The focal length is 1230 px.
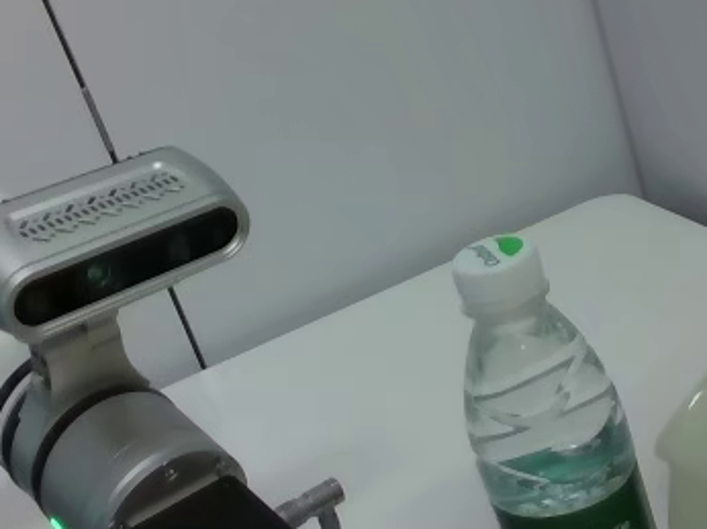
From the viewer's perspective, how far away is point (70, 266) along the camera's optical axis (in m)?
0.385

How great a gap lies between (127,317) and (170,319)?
1.19 inches

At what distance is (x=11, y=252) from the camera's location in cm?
38.6

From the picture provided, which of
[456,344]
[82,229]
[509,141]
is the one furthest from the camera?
[509,141]

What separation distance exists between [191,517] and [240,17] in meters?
0.507

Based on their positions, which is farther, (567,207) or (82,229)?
(567,207)

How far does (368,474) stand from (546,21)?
1.294ft

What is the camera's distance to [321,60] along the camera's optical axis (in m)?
0.865

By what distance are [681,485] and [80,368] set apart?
252 millimetres

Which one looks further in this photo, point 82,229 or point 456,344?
point 456,344

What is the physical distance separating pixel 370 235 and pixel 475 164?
0.096 m

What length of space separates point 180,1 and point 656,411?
1.344 ft

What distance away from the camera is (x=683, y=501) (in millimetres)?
516

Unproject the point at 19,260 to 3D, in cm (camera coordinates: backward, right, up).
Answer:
(-38.2, -10.2, 0.1)

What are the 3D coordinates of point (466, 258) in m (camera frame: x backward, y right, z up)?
(-0.448, 0.041, 0.002)

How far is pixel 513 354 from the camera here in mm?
445

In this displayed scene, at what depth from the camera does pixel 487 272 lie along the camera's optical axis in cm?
43.3

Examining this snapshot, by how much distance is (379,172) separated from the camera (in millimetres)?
906

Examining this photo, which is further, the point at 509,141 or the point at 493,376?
the point at 509,141

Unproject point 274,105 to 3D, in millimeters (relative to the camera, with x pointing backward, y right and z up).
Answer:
(-864, -55, 112)

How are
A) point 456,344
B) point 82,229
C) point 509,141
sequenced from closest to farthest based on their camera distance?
point 82,229, point 456,344, point 509,141

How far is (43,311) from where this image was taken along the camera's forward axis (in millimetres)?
392

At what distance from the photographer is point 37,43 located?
80.3cm
